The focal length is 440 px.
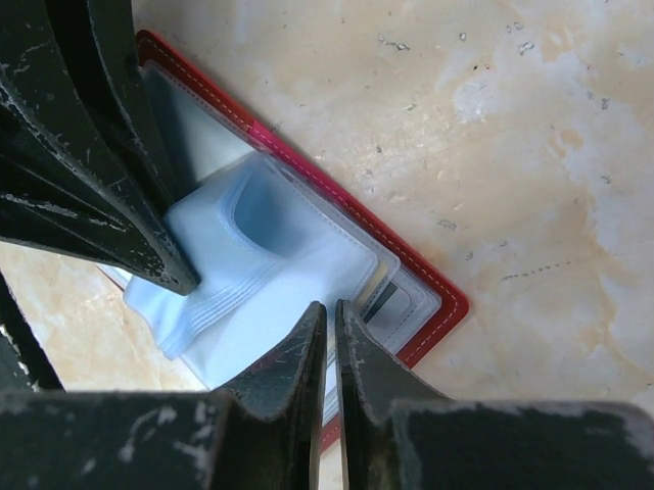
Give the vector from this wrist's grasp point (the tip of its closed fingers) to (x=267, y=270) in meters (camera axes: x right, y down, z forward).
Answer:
(-0.022, -0.013, 0.007)

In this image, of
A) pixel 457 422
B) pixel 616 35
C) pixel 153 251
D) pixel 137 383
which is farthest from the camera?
pixel 137 383

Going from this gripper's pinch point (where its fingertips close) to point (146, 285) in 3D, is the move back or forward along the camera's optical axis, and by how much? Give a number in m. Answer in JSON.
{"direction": "forward", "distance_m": 0.025}

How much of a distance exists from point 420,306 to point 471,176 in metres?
0.049

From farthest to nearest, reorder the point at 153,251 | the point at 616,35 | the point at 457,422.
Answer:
the point at 153,251
the point at 616,35
the point at 457,422

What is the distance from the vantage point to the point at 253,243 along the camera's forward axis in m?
0.152

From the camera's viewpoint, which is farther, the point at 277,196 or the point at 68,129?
the point at 277,196

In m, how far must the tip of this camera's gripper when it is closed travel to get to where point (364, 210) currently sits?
0.037

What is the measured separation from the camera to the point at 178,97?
0.554 ft

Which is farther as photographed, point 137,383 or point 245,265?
point 137,383

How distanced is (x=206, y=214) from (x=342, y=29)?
7.7 centimetres

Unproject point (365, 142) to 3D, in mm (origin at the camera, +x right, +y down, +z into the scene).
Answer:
(13, -36, 153)

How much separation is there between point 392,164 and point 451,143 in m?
0.021

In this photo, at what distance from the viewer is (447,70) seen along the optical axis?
0.139 meters

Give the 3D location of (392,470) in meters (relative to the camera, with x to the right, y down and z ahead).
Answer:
(0.005, 0.016, 0.031)

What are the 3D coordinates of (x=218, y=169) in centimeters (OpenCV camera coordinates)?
(-4.1, -2.8, 16.8)

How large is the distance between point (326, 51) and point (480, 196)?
0.072 metres

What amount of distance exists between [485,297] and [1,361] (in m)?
0.261

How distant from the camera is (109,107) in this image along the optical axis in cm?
14.1

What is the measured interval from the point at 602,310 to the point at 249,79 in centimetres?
14.5

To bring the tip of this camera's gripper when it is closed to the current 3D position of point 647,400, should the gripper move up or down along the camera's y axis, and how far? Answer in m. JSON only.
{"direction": "down", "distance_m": 0.030}

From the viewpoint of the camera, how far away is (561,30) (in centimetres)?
12.6

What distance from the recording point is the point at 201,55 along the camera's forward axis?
16.8 cm

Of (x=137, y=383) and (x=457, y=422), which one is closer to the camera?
(x=457, y=422)

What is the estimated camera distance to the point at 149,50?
6.77 inches

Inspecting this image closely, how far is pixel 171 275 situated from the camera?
0.520ft

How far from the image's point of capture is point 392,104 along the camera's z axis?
0.147 metres
